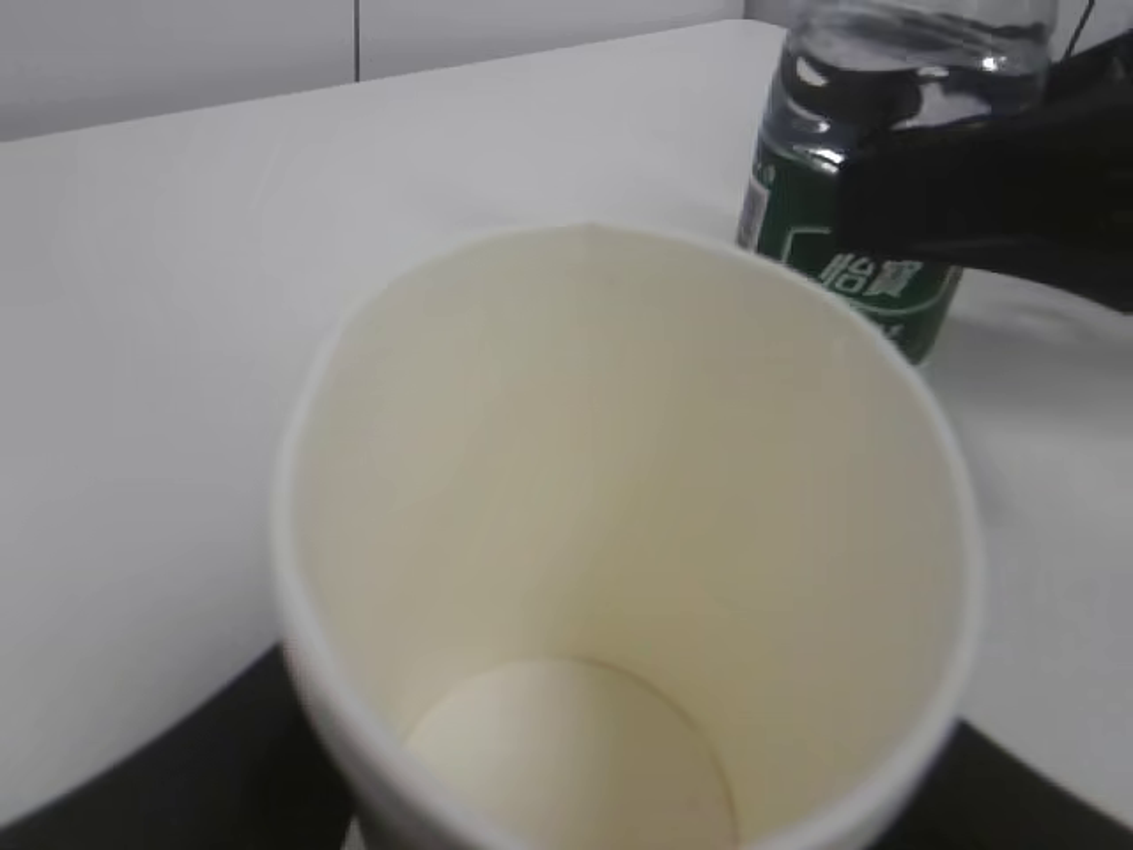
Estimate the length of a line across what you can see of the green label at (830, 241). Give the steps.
Physical size ≈ 6.5 cm
Endpoints: (750, 187), (942, 317)
Size in the image = √((942 - 750)² + (317 - 187)²) = 232 px
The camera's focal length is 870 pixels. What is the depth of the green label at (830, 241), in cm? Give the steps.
Distance = focal length × physical size / size in the image = 870 × 6.5 / 232 = 24.4 cm
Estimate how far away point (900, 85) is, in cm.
22.0
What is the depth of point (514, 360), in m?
0.118
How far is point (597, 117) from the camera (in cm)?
44.3
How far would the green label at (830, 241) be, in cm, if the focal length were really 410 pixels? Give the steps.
Distance = focal length × physical size / size in the image = 410 × 6.5 / 232 = 11.5 cm
